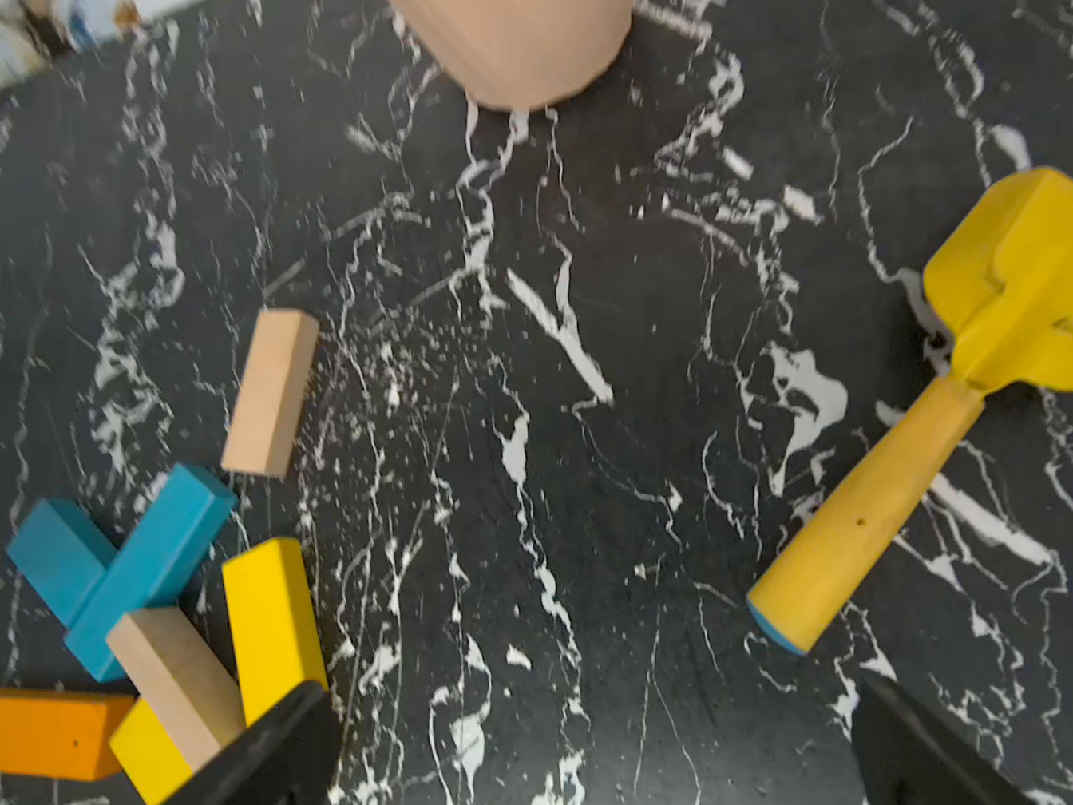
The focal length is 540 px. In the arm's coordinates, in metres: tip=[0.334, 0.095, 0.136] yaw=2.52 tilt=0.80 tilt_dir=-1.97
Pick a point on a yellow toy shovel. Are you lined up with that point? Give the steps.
Yellow toy shovel: pixel (1043, 274)
Spot straight below the gripper: (672, 639)
Error right in the image ≈ 0.135 m
Error up in the image ≈ 0.115 m
Image right, in the arm's axes = (cos(yaw), sin(yaw)) = (cos(2.52), sin(2.52)) = (-0.813, 0.582)
Image up, in the arm's axes = (-sin(yaw), cos(yaw)) = (-0.582, -0.813)
Move = error right · image right + error up · image up = 0.135 · (-0.813, 0.582) + 0.115 · (-0.582, -0.813) = (-0.177, -0.015) m
New position = tip + move = (0.334, 0.095) + (-0.177, -0.015) = (0.157, 0.080) m
Distance to move = √((-0.177)² + (-0.015)²) = 0.178 m
Lined up (within 0.02 m)? 0.178 ≥ 0.02, so no
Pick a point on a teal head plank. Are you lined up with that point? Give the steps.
Teal head plank: pixel (160, 557)
Spot straight below the gripper: (672, 639)
Error right in the image ≈ -0.234 m
Error up in the image ≈ 0.028 m
Image right, in the arm's axes = (cos(yaw), sin(yaw)) = (cos(2.52), sin(2.52)) = (-0.813, 0.582)
Image up, in the arm's axes = (-sin(yaw), cos(yaw)) = (-0.582, -0.813)
Move = error right · image right + error up · image up = -0.234 · (-0.813, 0.582) + 0.028 · (-0.582, -0.813) = (0.174, -0.159) m
New position = tip + move = (0.334, 0.095) + (0.174, -0.159) = (0.508, -0.064) m
Distance to move = √(0.174² + (-0.159)²) = 0.236 m
Lined up (within 0.02 m)? 0.236 ≥ 0.02, so no
